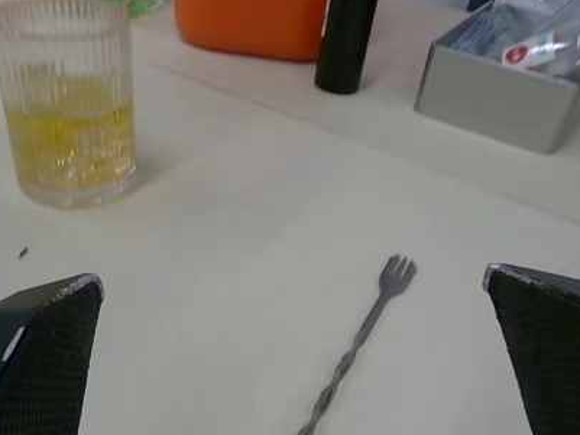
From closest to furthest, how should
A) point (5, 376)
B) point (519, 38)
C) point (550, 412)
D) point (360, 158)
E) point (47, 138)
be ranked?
point (5, 376) < point (550, 412) < point (47, 138) < point (360, 158) < point (519, 38)

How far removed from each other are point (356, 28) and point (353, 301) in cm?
26.0

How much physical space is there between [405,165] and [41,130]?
229mm

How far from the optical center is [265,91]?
45.9 cm

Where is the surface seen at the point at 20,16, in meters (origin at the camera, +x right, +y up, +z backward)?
(-0.144, 0.108, -0.296)

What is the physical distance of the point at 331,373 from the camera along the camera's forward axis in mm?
229

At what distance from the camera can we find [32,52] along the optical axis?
258mm

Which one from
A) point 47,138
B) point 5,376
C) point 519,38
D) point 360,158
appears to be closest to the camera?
point 5,376

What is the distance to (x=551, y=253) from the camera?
1.051ft

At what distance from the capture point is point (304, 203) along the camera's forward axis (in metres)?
0.331

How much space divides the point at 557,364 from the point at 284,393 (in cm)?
14.8

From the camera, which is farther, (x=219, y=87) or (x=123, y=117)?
(x=219, y=87)

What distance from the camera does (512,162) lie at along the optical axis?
0.408 m

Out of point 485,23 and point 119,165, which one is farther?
point 485,23

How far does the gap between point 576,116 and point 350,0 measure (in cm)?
18.8

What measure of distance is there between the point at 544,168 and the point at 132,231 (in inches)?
11.23

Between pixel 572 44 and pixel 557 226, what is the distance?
0.164 meters

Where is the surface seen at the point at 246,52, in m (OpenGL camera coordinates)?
(-0.040, 0.147, -0.514)

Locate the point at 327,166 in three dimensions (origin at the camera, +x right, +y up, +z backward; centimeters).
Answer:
(2.3, 3.2, -37.1)

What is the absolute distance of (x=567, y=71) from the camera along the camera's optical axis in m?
0.421

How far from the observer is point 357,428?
0.208 metres

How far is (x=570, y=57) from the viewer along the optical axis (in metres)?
0.425

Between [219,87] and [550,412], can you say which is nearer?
[550,412]
